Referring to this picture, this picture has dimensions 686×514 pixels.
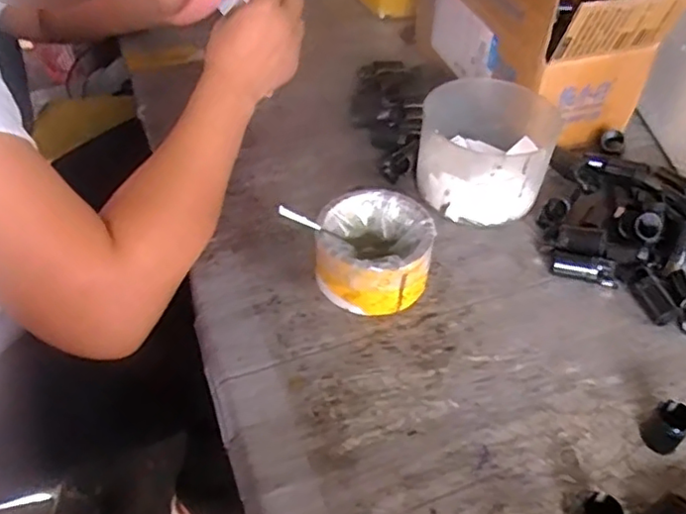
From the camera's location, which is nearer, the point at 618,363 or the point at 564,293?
the point at 618,363

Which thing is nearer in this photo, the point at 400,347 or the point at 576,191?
the point at 400,347

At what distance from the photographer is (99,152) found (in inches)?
32.65

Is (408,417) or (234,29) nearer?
(408,417)

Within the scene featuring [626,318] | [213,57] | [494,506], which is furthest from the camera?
[213,57]

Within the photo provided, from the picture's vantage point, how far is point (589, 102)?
0.567m

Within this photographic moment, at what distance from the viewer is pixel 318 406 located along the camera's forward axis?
40.4 cm

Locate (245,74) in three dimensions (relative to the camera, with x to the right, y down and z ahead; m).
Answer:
(-0.083, -0.157, 0.540)

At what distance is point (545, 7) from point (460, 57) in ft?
0.510

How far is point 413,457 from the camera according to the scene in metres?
0.380

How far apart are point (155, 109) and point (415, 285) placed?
36.2 centimetres

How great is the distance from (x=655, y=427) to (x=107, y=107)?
140.1 cm

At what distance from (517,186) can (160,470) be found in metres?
0.908

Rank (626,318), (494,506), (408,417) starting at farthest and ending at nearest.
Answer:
(626,318) > (408,417) > (494,506)

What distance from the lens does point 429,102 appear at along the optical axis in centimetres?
51.5

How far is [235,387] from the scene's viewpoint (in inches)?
16.14

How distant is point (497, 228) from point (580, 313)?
105mm

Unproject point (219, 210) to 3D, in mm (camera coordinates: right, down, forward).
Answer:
(-101, -38, 518)

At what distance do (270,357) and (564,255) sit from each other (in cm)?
24.1

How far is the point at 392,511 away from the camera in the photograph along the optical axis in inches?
14.00

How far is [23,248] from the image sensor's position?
407 mm

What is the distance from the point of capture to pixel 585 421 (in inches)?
15.69

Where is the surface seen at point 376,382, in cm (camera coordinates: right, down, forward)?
(2.2, 8.4, 41.6)
